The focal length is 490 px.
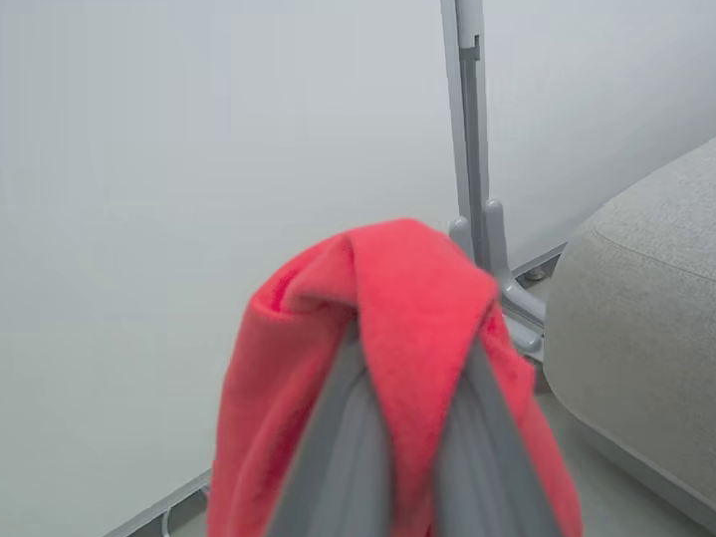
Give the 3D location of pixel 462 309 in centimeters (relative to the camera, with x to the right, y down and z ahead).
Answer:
(1.6, 0.6, 7.4)

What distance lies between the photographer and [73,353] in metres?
0.518

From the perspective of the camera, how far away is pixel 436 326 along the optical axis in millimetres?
72

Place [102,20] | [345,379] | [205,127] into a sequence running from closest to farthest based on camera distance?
[345,379], [102,20], [205,127]

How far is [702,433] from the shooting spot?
397 mm

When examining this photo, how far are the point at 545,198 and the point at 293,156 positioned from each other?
50.6 centimetres

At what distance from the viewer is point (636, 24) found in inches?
31.94

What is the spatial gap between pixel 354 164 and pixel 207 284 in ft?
0.727

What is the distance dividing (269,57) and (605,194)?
762 mm

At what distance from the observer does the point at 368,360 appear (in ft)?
0.234

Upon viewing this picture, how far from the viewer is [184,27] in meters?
0.458

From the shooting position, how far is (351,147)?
59.9cm

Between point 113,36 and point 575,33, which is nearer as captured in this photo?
point 113,36

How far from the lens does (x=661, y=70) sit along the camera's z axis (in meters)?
0.906

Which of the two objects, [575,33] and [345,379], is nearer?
[345,379]

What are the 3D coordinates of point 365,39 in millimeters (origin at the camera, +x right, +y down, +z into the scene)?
(9, -270, 555)

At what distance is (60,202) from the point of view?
0.463m

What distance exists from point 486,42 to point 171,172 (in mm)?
455

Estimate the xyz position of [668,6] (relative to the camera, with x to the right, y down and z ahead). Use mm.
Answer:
(609, -516, 841)

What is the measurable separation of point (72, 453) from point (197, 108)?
384 millimetres

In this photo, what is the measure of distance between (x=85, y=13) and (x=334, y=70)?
24.1 cm

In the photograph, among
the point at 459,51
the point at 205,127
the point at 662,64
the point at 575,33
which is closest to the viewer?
the point at 205,127

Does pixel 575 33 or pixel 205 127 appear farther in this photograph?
pixel 575 33
